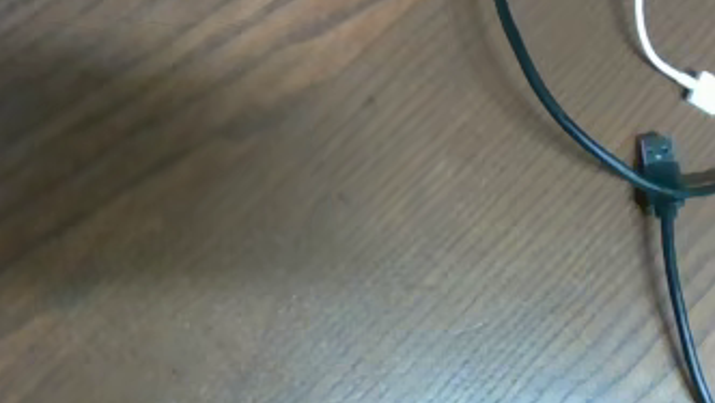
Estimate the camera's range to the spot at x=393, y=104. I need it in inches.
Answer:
10.5 inches
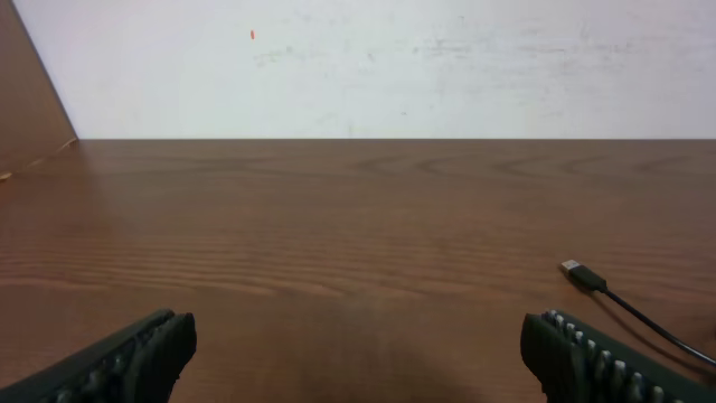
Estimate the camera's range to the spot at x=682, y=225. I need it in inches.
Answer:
15.6 inches
